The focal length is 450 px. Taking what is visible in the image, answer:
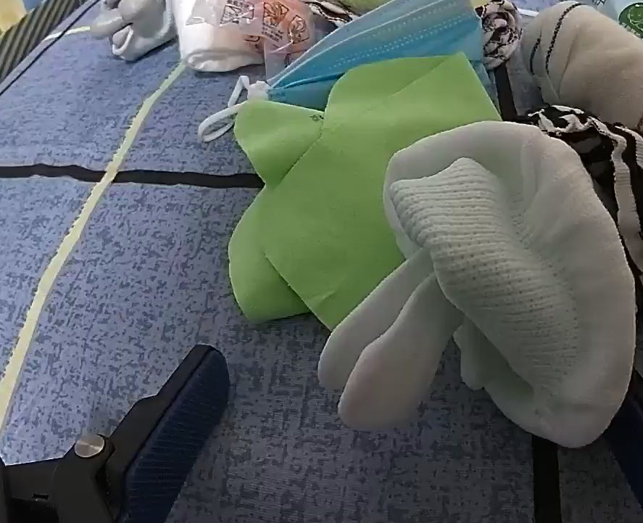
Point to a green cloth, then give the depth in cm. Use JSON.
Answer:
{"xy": [349, 183], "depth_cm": 11.7}

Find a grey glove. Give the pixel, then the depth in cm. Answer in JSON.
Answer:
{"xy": [135, 12], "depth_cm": 19.6}

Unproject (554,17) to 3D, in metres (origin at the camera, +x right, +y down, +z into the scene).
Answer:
(0.087, -0.094, 0.136)

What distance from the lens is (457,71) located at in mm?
129

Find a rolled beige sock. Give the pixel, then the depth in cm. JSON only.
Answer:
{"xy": [610, 74], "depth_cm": 11.8}

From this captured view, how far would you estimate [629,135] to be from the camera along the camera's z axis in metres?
0.086

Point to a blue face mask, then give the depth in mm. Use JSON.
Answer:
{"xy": [385, 38], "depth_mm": 137}

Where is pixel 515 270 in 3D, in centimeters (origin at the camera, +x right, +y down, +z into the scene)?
(3.3, 0.2, 7.1)

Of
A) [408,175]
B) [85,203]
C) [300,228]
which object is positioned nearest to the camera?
[408,175]

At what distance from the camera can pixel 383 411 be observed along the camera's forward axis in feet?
0.274

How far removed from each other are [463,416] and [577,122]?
0.077 metres

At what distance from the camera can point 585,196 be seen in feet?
0.220

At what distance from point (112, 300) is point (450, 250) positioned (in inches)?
4.46

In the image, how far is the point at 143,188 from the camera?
16.5cm

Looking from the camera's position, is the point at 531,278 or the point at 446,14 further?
the point at 446,14

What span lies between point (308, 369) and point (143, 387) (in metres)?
0.049

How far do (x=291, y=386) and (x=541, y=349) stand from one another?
2.56 inches

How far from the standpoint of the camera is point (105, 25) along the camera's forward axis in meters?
0.208

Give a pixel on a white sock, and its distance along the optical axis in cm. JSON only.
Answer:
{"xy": [508, 284], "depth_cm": 7.0}

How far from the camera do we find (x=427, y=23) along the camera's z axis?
134mm

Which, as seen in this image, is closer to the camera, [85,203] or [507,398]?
[507,398]

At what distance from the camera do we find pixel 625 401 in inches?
3.01
